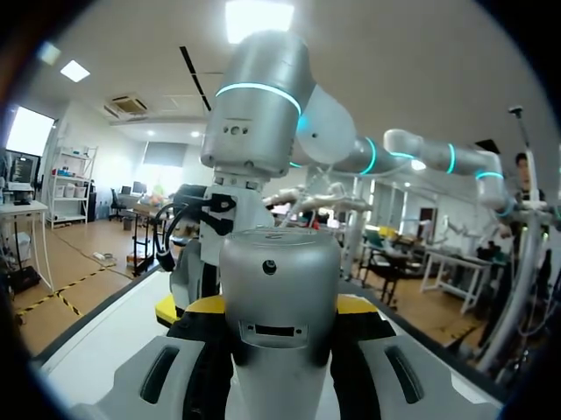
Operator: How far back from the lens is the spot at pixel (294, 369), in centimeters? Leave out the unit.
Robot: 6.3
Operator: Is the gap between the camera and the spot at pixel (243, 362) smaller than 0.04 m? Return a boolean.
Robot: false
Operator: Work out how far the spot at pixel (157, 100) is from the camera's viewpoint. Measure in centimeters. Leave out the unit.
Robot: 230.3
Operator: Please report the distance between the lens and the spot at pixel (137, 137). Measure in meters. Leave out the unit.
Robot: 3.642
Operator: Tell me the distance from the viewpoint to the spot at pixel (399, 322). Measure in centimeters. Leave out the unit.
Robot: 33.8
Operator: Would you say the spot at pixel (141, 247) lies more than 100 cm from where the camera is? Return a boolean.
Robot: true
